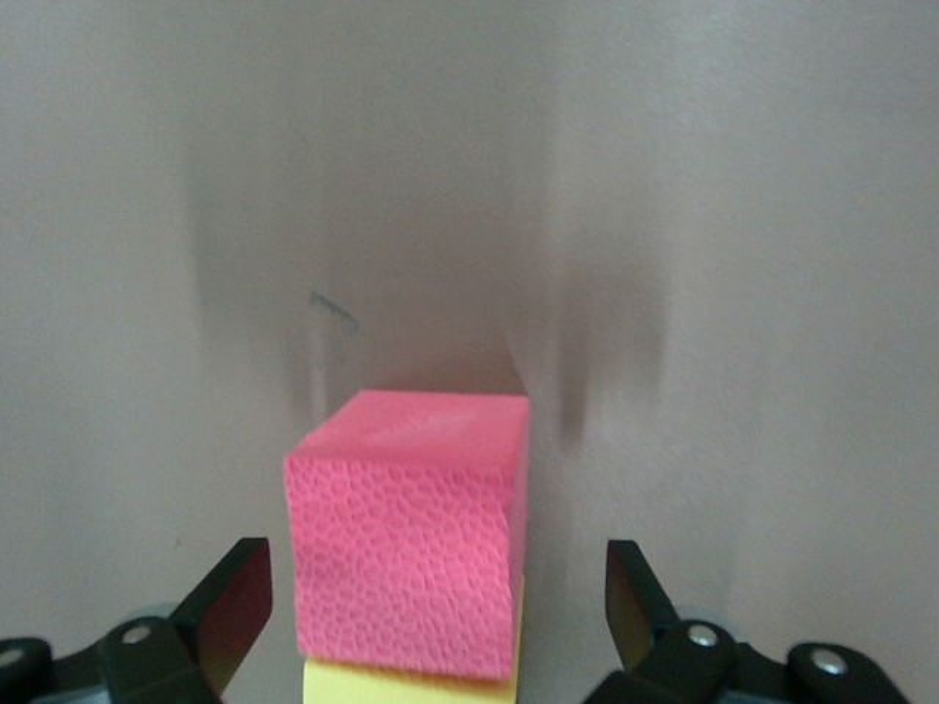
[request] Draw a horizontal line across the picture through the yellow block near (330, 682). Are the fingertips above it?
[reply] Yes.
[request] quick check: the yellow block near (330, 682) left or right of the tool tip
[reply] Should be left.
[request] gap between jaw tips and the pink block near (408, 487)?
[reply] About 0.039m.
